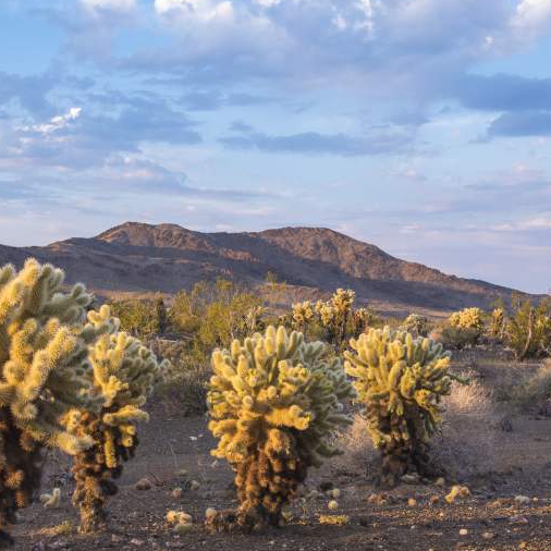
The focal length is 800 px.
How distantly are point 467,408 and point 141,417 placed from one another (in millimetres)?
6719

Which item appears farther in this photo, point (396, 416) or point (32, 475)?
point (396, 416)

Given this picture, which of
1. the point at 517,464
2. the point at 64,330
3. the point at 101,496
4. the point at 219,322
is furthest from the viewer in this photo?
the point at 219,322

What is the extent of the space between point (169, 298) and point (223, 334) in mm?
47008

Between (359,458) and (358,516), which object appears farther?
(359,458)

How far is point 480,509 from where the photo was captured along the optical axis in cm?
945

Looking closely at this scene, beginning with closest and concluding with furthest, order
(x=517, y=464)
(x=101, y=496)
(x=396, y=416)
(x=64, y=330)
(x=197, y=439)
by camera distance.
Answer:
(x=64, y=330)
(x=101, y=496)
(x=396, y=416)
(x=517, y=464)
(x=197, y=439)

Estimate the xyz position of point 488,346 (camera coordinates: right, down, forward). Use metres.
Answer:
(9.22, 3.10, 34.91)

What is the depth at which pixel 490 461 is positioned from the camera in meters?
12.2

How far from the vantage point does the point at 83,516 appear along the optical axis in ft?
26.6

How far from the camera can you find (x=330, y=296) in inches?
2933

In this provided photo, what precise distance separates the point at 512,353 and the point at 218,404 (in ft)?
82.2

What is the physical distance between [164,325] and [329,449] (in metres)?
23.7

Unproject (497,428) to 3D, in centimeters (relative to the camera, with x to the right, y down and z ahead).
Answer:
(455, 315, 1654)

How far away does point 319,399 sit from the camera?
8.67 meters

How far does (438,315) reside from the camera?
263 feet

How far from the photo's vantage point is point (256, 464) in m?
8.35

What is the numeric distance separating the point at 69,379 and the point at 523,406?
16134 mm

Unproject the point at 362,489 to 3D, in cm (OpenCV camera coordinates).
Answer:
(118, 293, 1096)

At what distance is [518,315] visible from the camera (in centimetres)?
3127

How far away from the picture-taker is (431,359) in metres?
11.2

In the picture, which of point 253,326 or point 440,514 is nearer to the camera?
point 440,514

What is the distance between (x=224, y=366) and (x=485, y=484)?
4.72 m
